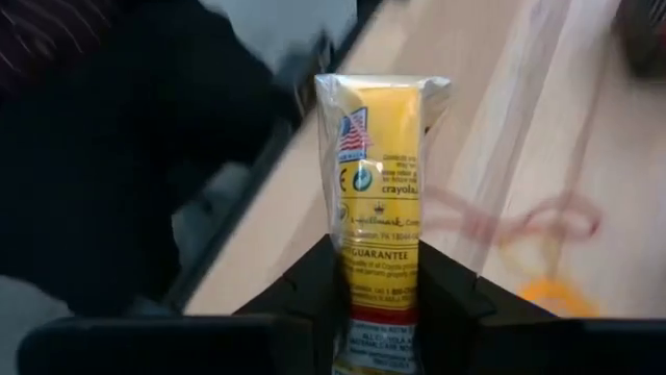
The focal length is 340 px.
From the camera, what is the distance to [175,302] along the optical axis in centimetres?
25.0

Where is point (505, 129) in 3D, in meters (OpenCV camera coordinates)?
(0.150, -0.053, 0.295)

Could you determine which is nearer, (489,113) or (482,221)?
(482,221)

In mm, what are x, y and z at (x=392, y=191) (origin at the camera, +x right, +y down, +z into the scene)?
(14, 0, 80)

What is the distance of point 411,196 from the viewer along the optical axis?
81 millimetres

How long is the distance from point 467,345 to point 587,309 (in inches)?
9.04

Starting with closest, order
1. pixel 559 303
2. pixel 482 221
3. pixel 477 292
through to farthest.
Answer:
pixel 477 292, pixel 559 303, pixel 482 221

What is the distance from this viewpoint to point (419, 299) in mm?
83

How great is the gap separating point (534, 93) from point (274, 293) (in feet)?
1.088

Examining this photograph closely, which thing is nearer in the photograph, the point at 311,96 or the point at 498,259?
the point at 498,259

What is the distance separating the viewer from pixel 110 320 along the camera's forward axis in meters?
0.035

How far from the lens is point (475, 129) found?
0.297 meters

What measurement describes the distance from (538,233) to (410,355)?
0.221 metres

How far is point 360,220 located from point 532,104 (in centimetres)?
29.5

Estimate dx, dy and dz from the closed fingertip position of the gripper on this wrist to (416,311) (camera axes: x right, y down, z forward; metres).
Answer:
(0.010, 0.012, -0.026)

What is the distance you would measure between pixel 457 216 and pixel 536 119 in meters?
0.123

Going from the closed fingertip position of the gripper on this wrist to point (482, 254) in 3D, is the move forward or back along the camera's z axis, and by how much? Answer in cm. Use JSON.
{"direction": "forward", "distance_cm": 14.0}

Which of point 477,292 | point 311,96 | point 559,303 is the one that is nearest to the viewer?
point 477,292

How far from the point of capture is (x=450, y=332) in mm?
67

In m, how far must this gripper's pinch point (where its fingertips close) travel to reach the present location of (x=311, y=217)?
0.165

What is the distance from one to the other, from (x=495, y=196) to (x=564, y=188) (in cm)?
5.6

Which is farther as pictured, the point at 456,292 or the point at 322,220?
the point at 322,220

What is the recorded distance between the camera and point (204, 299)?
0.250 m

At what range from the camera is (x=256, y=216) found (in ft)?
0.906

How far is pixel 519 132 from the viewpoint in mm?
292

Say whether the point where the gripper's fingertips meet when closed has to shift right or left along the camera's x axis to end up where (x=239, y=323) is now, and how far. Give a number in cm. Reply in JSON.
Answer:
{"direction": "left", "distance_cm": 2.0}

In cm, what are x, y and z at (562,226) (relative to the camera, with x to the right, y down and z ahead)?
(17.3, 2.8, 25.4)
